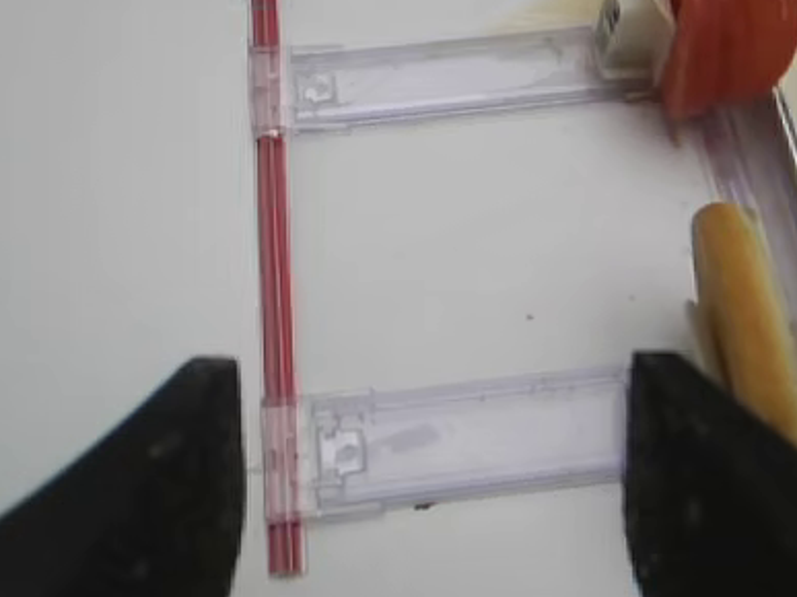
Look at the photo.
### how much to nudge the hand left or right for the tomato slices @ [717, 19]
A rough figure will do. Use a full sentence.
Measured sideways from the fingers, the position of the tomato slices @ [717, 19] is 10 centimeters to the right.

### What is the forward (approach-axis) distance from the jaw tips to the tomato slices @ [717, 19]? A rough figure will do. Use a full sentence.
Moving straight along its axis, the tool tip reaches the level of the tomato slices @ [717, 19] after 22 centimeters.

